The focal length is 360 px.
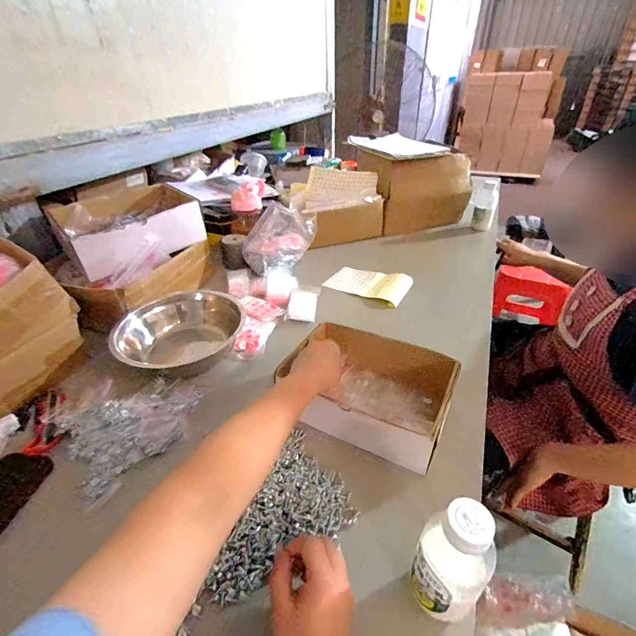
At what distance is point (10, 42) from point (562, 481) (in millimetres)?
1541

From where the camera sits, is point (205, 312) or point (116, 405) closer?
point (116, 405)

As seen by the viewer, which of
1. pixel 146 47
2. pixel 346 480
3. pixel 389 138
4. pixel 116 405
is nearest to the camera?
pixel 346 480

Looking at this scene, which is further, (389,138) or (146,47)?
(389,138)

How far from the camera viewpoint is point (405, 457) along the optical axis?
0.524 meters

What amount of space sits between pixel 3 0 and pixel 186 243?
1.905ft

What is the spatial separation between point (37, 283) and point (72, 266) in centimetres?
35.9

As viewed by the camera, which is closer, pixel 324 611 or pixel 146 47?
pixel 324 611

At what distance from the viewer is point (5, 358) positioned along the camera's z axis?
56.9 cm

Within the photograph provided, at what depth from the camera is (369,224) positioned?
1.230 metres

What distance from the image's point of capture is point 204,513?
30.3 centimetres

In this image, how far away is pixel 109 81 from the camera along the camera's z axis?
1007 mm

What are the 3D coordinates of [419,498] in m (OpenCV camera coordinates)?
(0.138, 0.244, 0.487)

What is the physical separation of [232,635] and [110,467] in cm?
28.2

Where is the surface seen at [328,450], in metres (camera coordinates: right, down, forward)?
(0.017, 0.204, 0.555)

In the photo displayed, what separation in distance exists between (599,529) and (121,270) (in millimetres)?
1890

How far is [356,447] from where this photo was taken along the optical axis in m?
0.560

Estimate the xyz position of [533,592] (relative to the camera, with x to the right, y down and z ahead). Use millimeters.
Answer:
(415, 529, 694)

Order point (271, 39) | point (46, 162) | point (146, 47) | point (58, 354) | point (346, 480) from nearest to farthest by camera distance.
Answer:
1. point (346, 480)
2. point (58, 354)
3. point (46, 162)
4. point (146, 47)
5. point (271, 39)

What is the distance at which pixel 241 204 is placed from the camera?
1117 mm

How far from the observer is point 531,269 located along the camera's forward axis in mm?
1828

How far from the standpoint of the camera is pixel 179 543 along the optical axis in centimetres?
28.4

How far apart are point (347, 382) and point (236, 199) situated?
73.0cm
